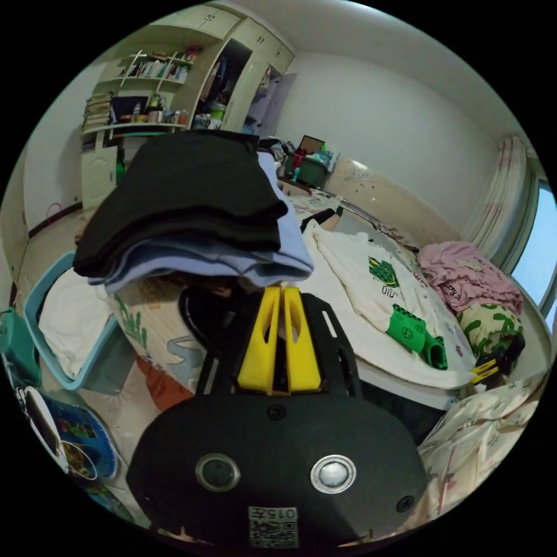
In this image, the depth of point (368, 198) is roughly 257.5 cm.
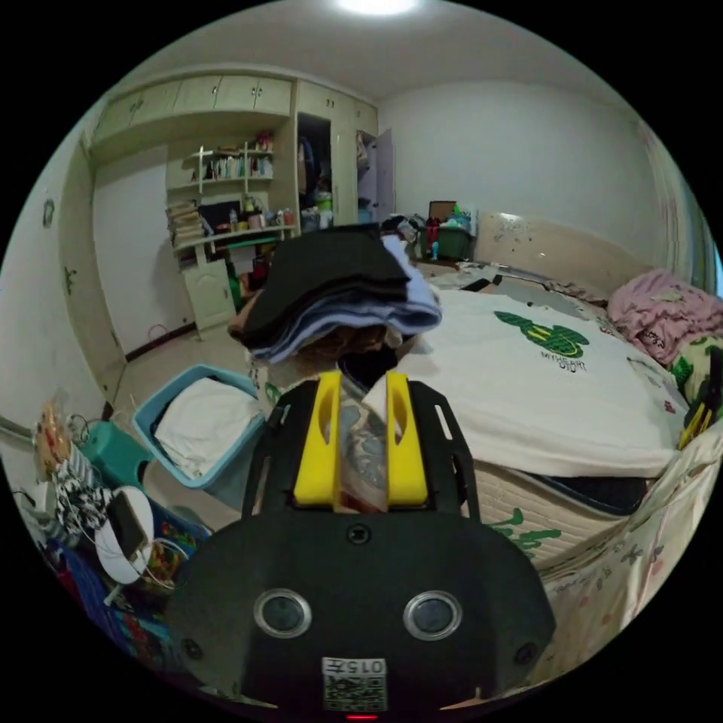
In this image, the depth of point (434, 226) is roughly 259.5 cm.
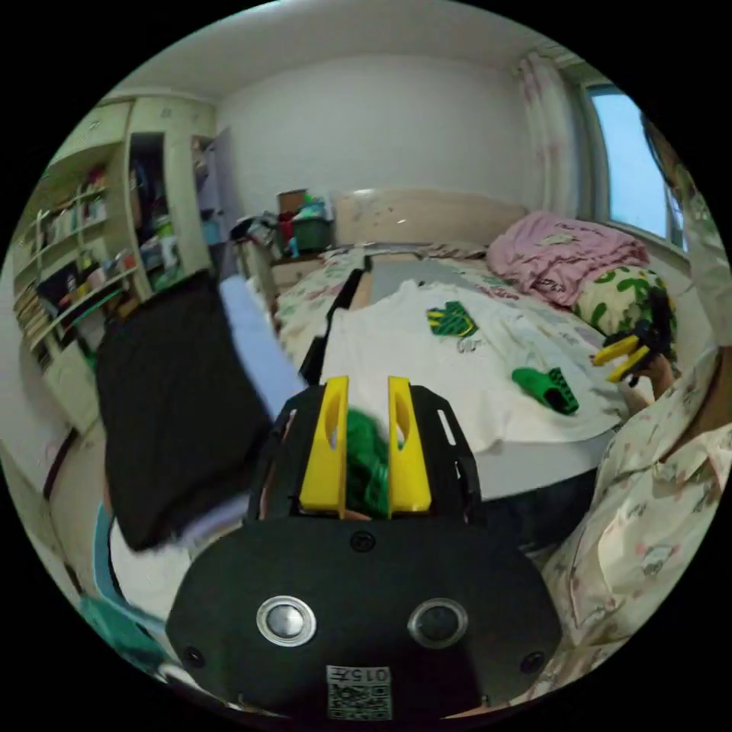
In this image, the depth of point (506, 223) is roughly 233.5 cm.
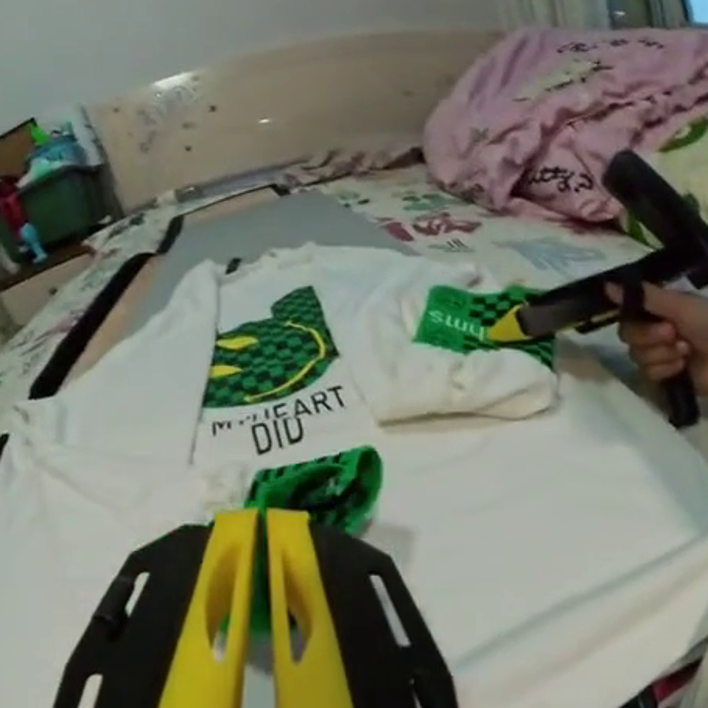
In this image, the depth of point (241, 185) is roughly 268.7 cm.
